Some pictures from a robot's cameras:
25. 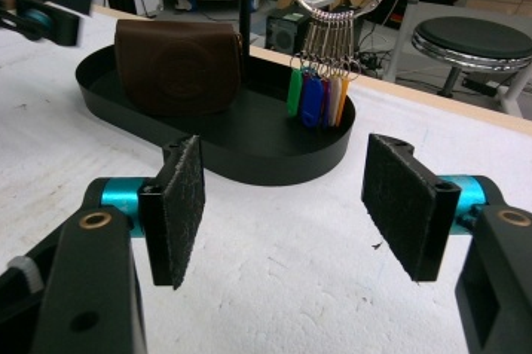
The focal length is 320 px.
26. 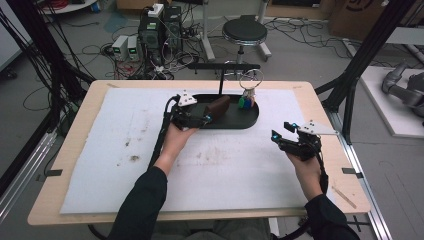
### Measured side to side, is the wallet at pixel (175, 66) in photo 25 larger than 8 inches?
no

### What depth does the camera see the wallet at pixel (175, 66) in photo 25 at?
11.1 inches

